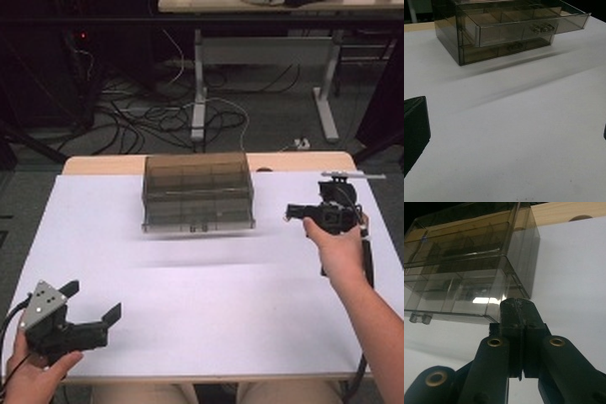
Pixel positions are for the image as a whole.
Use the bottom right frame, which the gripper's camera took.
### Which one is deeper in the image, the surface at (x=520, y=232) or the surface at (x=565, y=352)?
The surface at (x=520, y=232).

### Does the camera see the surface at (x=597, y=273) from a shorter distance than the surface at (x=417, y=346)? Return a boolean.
True

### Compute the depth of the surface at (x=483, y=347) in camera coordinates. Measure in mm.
71 millimeters.

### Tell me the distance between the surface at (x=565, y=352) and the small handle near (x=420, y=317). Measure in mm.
216 millimeters.

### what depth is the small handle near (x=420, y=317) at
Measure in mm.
237 millimeters.

